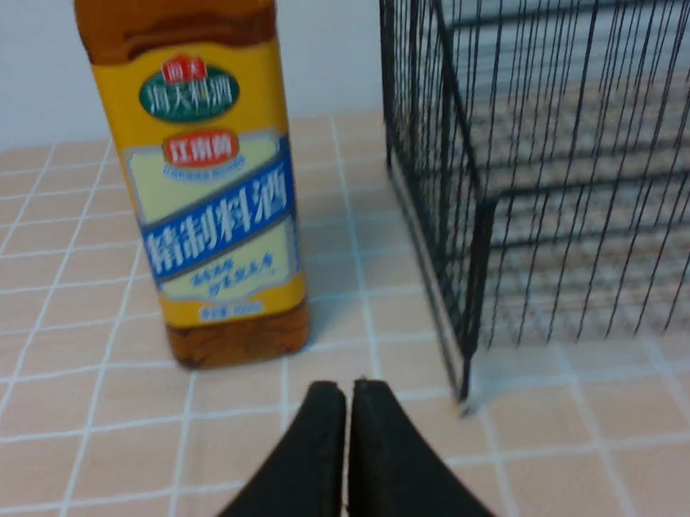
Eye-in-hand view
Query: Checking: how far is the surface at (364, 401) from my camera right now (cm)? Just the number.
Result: 10.4
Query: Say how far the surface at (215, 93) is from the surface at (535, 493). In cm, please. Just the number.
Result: 22.7
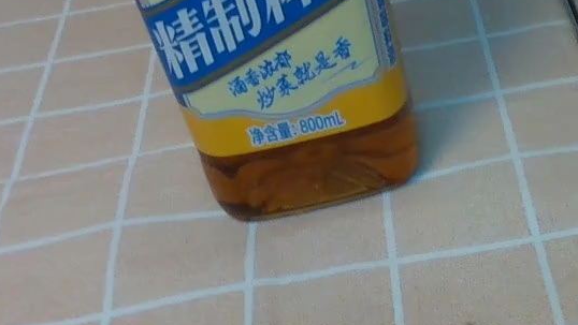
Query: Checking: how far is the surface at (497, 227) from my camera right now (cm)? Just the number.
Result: 34.4
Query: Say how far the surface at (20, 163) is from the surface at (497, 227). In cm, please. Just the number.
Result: 21.2
